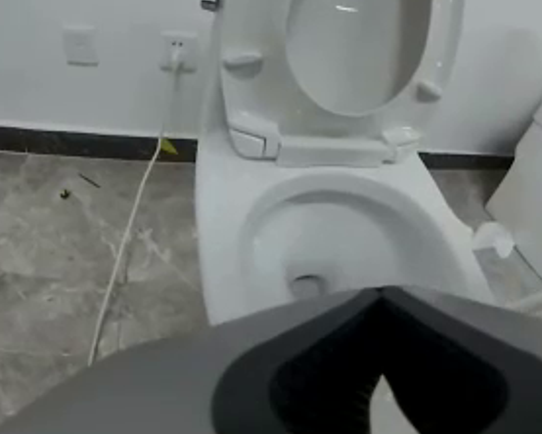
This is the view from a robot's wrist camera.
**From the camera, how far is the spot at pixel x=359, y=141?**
0.427 meters

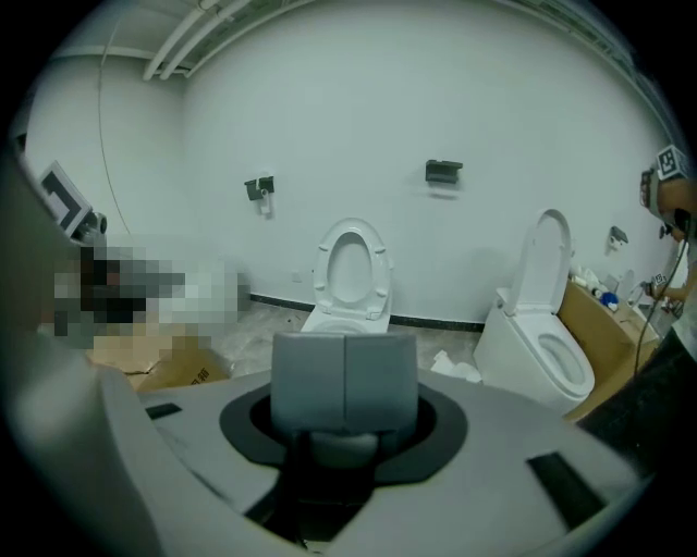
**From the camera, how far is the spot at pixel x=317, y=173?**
0.873 meters

